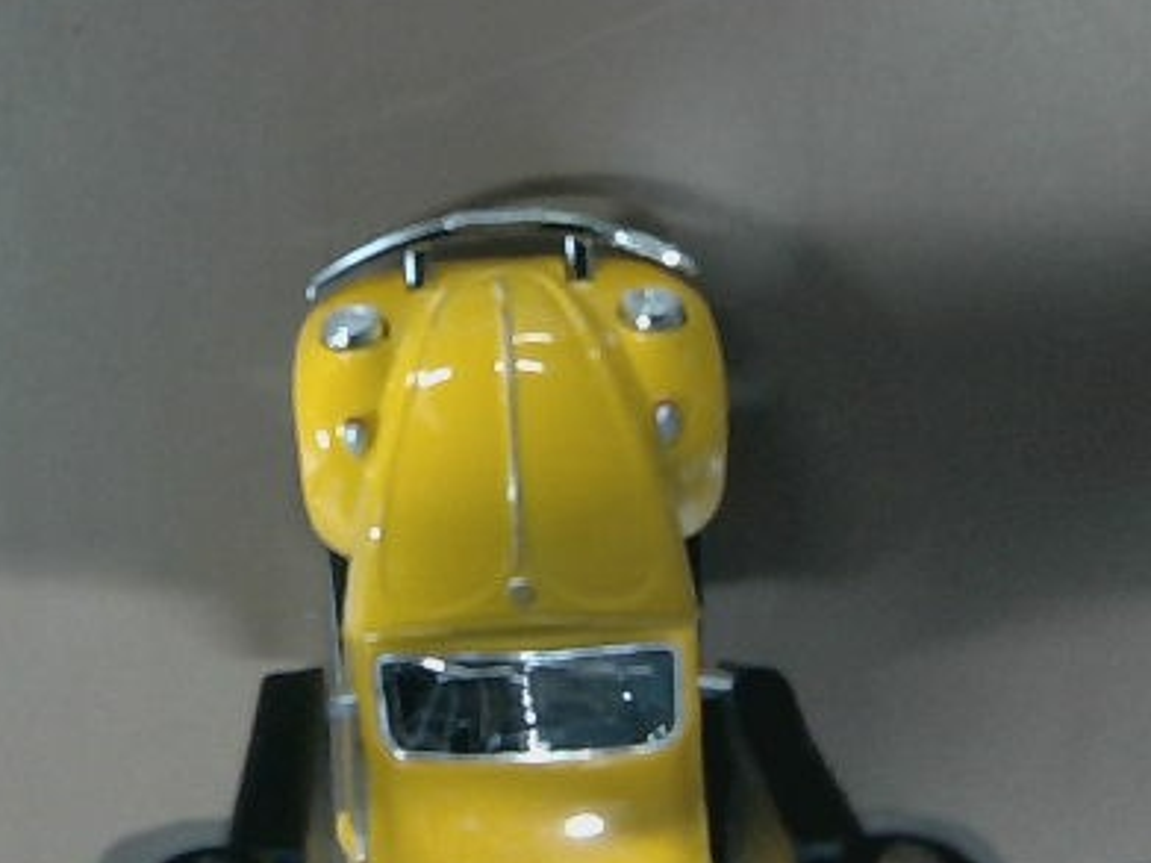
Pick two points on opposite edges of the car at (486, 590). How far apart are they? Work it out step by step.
Real size ≈ 3.6 cm
Endpoints: (337, 590), (699, 590)
Size in the image = 699 - 337 = 362 px
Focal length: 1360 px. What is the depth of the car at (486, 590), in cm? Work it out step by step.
Distance = focal length × real size / size in the image = 1360 × 3.6 / 362 = 13.5 cm
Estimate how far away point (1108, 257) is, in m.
0.165
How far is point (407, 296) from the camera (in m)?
0.151
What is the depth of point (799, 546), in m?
0.176
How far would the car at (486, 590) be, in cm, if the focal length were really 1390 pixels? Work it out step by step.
Distance = focal length × real size / size in the image = 1390 × 3.6 / 362 = 13.8 cm
